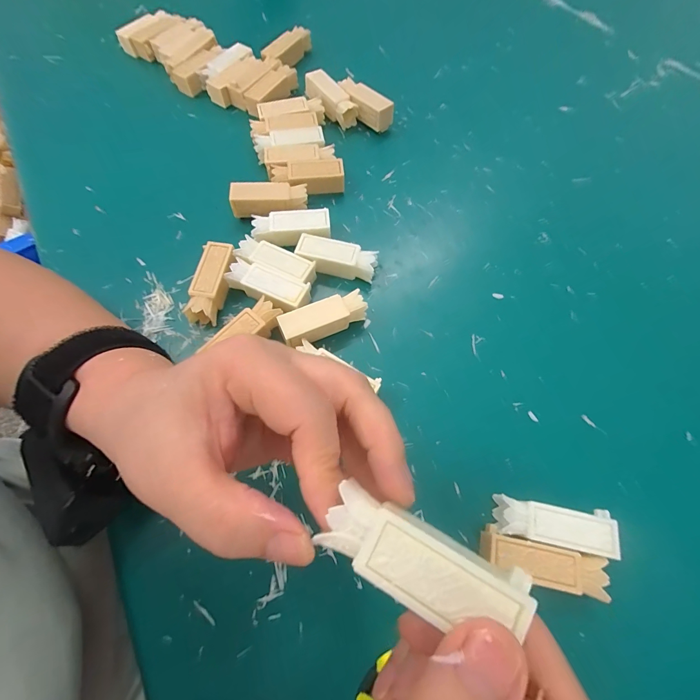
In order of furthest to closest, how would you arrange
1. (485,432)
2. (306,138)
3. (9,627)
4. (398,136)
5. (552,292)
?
(398,136) > (306,138) > (552,292) > (485,432) > (9,627)

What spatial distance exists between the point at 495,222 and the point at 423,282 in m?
0.087

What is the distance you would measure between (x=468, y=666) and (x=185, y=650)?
173 mm

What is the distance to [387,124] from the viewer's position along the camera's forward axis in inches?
13.36

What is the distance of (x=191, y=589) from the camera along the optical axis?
200 mm

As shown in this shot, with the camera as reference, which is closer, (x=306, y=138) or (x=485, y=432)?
(x=485, y=432)

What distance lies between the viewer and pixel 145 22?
0.392 metres

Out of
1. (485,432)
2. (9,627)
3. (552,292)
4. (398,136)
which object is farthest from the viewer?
(398,136)

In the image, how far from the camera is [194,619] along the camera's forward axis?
0.637 ft

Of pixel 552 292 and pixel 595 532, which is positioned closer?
pixel 595 532

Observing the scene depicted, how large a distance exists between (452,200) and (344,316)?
0.523 ft

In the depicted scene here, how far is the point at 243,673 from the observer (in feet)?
0.606

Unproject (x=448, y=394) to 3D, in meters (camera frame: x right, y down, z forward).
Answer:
(0.068, 0.030, 0.245)

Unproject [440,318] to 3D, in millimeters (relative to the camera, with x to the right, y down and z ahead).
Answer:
(68, -23, 269)

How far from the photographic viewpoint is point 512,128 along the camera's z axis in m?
0.350

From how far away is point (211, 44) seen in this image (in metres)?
0.372

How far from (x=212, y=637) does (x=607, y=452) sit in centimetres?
25.8

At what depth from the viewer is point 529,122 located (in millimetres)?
353

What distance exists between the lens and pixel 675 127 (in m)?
0.346

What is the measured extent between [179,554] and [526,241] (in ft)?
1.083

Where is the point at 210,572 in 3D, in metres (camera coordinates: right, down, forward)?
(-0.080, 0.127, 0.204)

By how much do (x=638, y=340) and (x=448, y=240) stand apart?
0.156 meters

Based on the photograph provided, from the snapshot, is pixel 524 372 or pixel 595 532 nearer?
pixel 595 532
